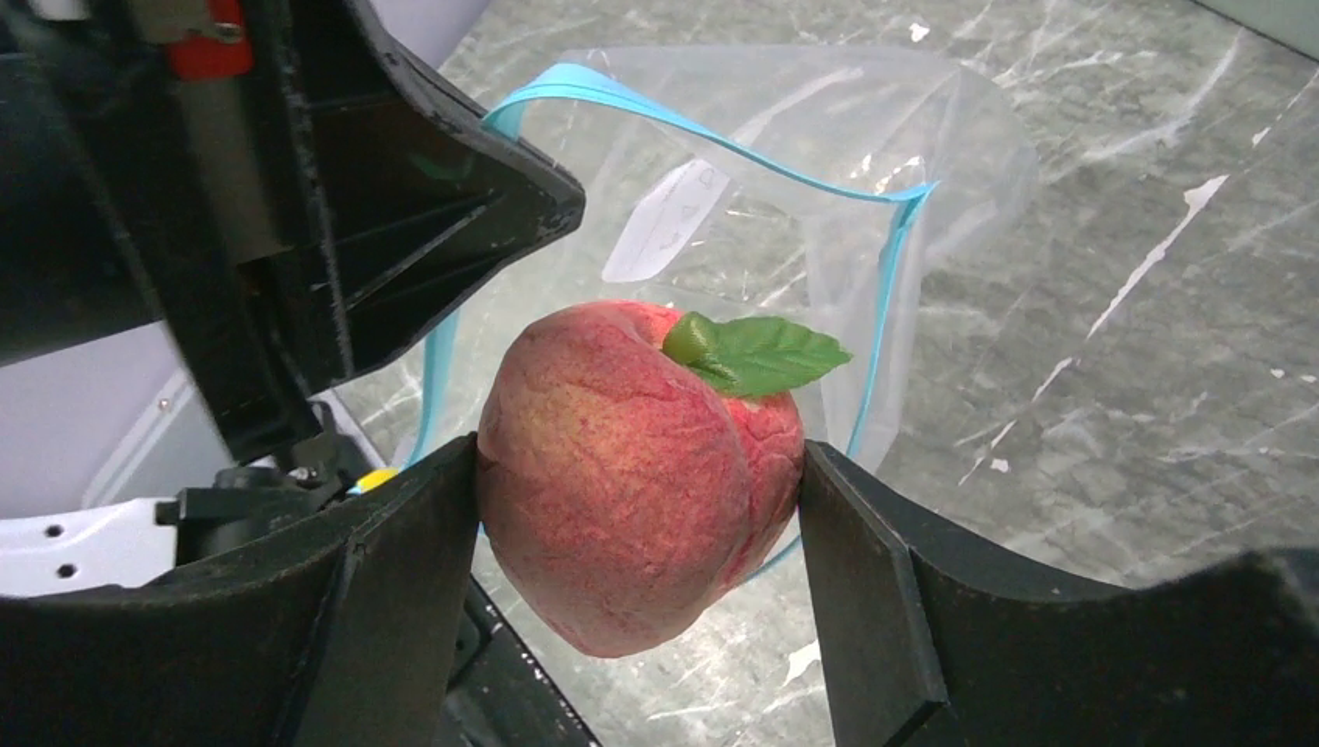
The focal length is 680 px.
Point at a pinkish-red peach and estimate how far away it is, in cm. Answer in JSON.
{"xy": [638, 470], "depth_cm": 11.3}
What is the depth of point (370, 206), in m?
0.133
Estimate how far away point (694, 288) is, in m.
0.416
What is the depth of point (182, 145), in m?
0.081
